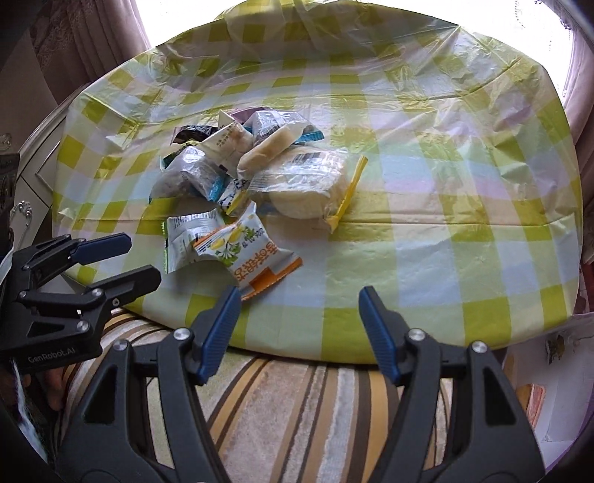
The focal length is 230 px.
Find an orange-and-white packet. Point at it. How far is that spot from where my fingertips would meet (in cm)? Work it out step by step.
Where the fingertips would meet: at (302, 294), depth ≈ 12.9 cm
Orange-and-white packet: at (244, 247), depth ≈ 15.9 cm
Ahead = object depth − fingertip depth = 15.9 − 12.9 = 3.0 cm
Right of the fingertips ≈ -4.1 cm
Down from the fingertips ≈ -2.5 cm
Total distance = √(ahead² + right² + down²) = √(3.0² + (-4.1)² + (-2.5)²) = 5.7 cm
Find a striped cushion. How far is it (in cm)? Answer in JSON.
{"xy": [285, 421], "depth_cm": 9.4}
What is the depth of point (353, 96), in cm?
32.1
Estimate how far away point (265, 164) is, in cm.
19.8
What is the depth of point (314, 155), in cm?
18.5
